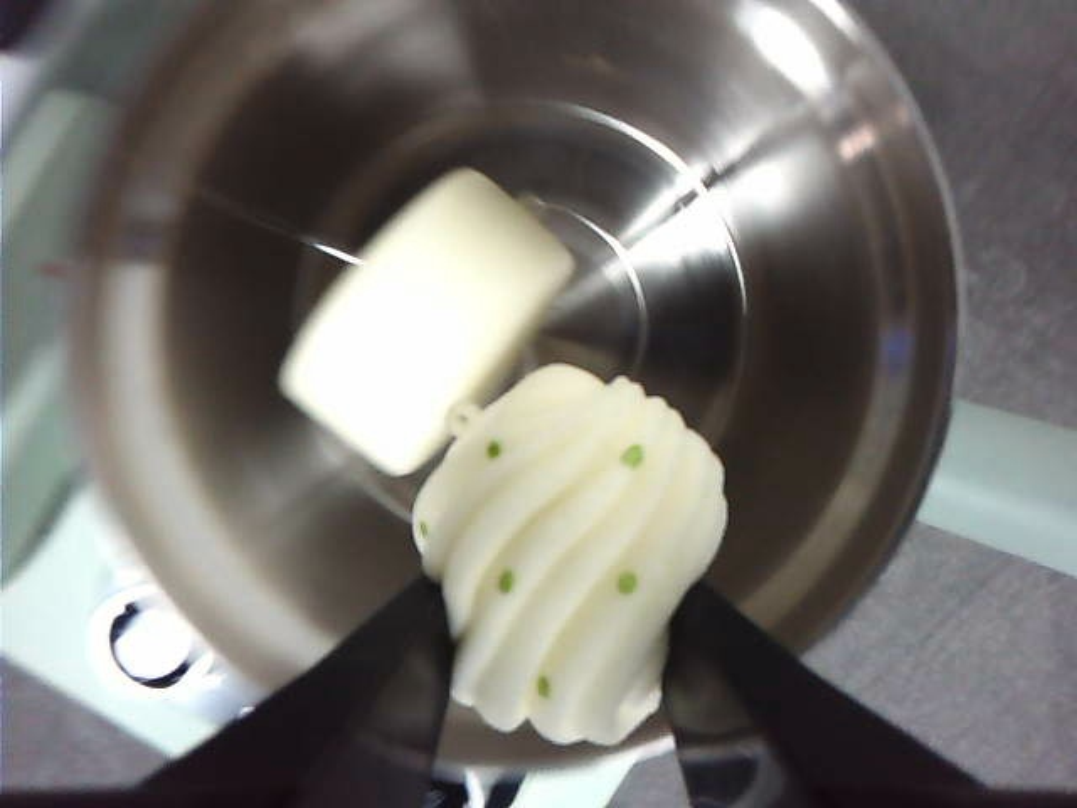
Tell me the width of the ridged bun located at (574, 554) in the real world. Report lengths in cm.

4

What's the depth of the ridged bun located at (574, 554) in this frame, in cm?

10

